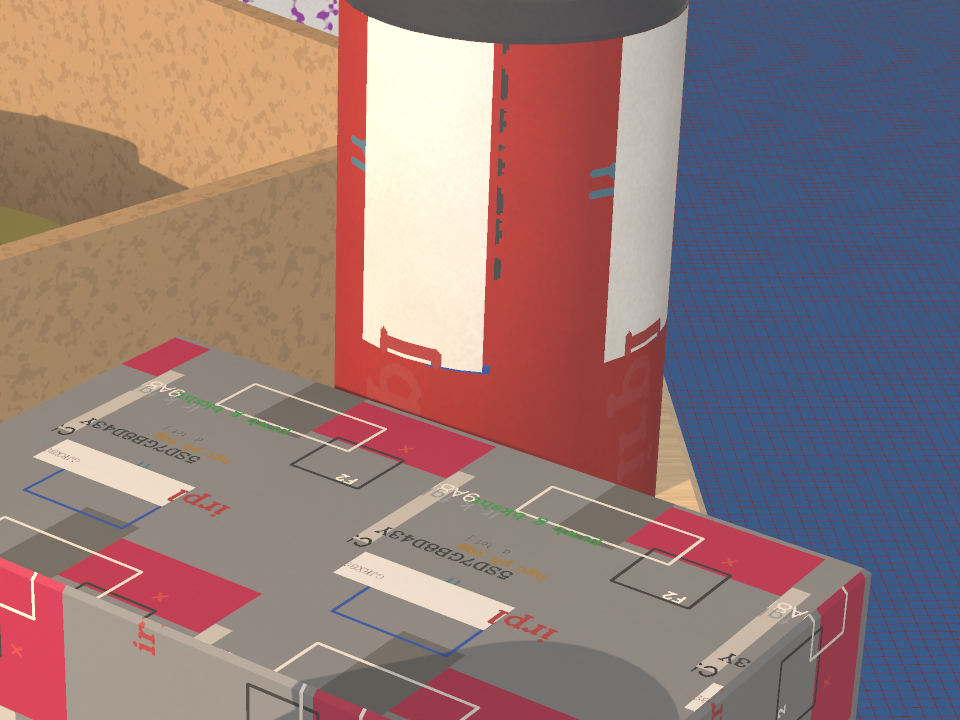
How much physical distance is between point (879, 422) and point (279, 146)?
1.797 meters

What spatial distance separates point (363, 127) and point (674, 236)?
2.307 m

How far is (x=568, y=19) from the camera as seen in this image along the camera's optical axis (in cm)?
38.0

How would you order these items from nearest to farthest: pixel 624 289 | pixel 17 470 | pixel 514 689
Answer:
pixel 514 689 → pixel 17 470 → pixel 624 289

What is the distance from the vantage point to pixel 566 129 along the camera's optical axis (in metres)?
0.385

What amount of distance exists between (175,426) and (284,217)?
10.3 cm

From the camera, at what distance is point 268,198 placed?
475mm

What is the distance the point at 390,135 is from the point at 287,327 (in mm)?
104

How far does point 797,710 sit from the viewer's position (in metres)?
0.344

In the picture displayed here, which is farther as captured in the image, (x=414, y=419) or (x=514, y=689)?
(x=414, y=419)

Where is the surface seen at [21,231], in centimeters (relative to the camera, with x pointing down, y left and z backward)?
(-2.8, 9.9, -57.3)

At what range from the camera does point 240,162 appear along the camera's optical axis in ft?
1.889

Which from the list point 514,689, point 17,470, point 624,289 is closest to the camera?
point 514,689

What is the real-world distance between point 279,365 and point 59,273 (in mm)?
58

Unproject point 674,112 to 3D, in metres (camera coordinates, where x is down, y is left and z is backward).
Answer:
(-0.037, -0.029, -0.400)

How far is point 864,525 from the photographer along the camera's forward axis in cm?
214.2

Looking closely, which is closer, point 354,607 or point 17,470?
point 354,607

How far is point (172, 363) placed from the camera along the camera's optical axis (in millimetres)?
403

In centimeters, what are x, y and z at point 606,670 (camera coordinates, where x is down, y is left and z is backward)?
(3.8, -1.6, -32.6)

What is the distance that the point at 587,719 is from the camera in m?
0.316

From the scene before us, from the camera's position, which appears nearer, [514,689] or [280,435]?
[514,689]

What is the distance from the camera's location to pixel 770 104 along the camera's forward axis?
3.069m

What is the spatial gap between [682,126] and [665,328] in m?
2.591
